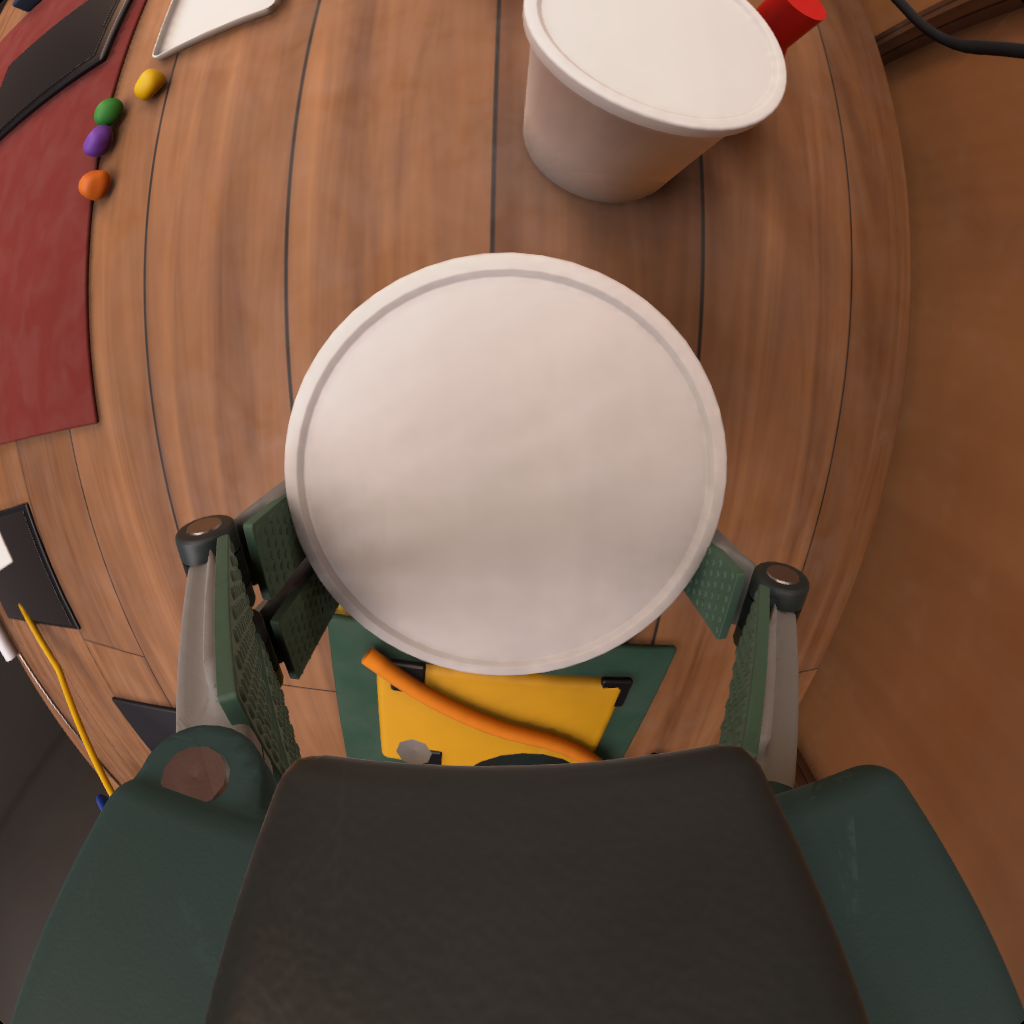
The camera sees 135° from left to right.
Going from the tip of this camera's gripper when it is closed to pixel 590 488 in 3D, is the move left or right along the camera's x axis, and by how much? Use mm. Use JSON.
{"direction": "right", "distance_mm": 29}

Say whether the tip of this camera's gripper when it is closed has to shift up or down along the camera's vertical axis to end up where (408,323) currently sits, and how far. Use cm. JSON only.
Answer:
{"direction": "up", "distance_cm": 6.1}

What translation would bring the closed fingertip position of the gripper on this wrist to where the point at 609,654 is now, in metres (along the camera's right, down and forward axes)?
(0.087, 0.111, 0.171)

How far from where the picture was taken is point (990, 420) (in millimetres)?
211

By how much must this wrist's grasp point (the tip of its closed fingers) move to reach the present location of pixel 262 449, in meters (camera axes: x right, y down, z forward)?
(-0.179, -0.055, 0.107)

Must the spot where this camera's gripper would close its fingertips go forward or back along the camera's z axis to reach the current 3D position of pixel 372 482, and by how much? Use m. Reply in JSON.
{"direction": "back", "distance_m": 0.046}

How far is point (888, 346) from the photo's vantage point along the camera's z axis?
9.98 inches

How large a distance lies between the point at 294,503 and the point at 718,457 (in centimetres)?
13.7

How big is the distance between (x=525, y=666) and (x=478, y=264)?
13.6cm

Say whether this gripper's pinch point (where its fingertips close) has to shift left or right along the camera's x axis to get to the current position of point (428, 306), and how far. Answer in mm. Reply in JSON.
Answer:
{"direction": "left", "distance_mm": 19}

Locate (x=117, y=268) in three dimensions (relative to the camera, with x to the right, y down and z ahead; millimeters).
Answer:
(-329, -203, 214)

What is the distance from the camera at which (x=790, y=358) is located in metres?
0.263

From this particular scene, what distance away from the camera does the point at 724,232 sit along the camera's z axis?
22.9 centimetres

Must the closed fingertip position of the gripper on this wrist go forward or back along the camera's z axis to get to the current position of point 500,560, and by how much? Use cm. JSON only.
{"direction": "back", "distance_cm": 3.5}

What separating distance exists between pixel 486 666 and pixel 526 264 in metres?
0.136

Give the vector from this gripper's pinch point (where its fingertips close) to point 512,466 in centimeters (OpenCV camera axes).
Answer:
(0.5, -2.2, -4.7)

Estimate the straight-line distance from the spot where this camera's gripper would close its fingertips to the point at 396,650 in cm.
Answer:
21.2

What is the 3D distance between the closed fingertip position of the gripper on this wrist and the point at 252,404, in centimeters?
22.3

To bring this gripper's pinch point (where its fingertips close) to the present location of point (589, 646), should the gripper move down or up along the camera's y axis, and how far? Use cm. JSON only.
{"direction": "down", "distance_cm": 4.1}

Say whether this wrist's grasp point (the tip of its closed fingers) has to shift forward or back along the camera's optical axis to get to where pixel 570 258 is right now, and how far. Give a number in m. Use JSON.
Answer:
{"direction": "forward", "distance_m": 0.064}
